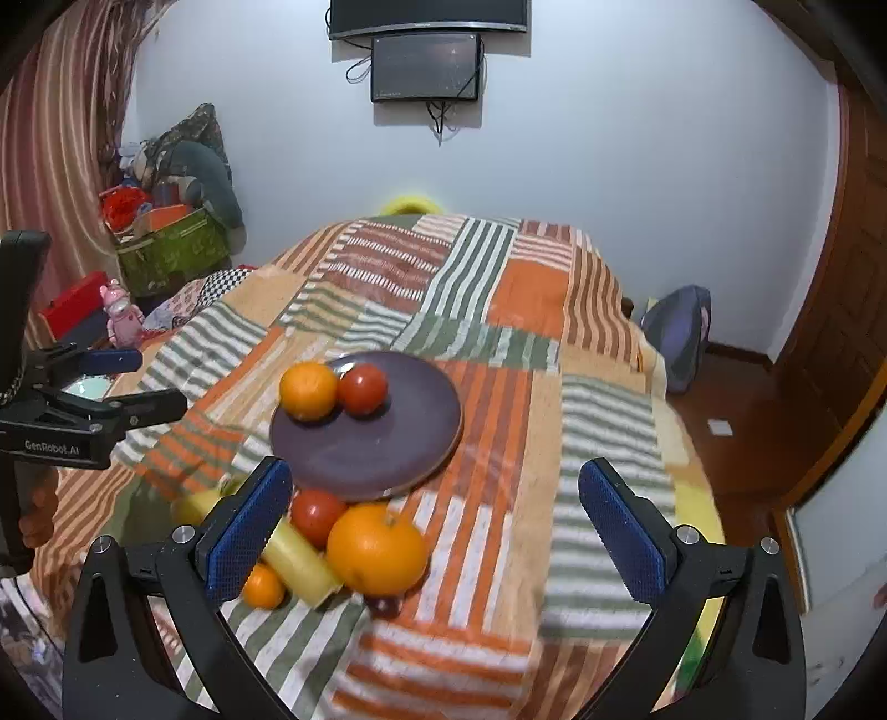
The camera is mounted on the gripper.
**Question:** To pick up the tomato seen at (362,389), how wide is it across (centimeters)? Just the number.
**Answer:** 5.3

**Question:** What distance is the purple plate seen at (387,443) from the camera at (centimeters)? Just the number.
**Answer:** 31.7

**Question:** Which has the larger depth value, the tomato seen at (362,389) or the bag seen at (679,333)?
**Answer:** bag

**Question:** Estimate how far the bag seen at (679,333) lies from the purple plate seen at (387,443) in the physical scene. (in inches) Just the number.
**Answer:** 51.6

